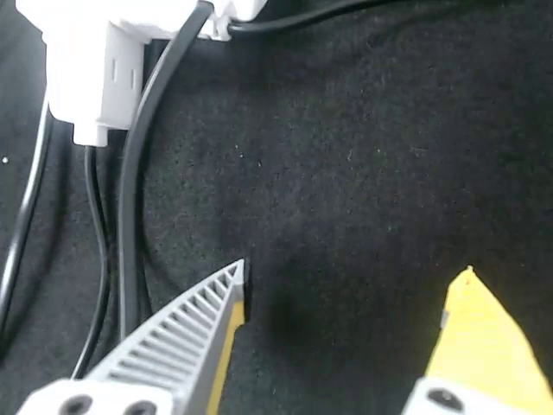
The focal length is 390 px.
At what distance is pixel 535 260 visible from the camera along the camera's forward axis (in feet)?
0.430

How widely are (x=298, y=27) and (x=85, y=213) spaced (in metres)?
0.108

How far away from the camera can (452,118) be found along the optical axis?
0.140 m

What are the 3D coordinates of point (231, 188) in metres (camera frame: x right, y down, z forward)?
(-0.013, -0.005, 0.146)

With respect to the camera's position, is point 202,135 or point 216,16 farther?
point 202,135

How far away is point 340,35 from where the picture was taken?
148 mm

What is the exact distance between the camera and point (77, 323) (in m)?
0.146

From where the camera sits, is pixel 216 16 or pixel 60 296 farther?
pixel 60 296

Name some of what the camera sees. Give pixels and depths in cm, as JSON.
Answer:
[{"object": "white plug", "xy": [91, 73], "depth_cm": 12.6}]

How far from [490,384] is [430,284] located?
0.059m

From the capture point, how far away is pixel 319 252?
0.139 m

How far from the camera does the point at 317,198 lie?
14.2cm

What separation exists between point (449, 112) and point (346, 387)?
0.102 m

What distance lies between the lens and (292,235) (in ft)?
0.463

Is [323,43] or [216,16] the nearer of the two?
[216,16]

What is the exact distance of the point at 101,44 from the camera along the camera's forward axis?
126 millimetres

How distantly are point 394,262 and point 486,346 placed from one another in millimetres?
50

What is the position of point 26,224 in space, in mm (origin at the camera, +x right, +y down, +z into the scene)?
(-87, 8, 143)
